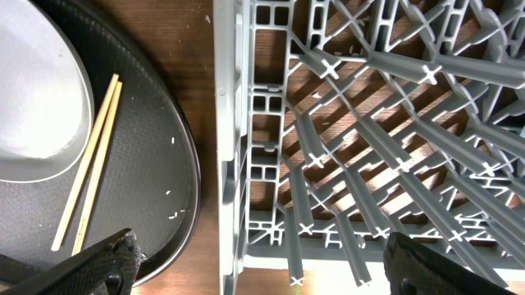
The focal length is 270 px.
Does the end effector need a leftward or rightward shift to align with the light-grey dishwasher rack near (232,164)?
left

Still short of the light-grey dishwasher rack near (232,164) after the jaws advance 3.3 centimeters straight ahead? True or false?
true

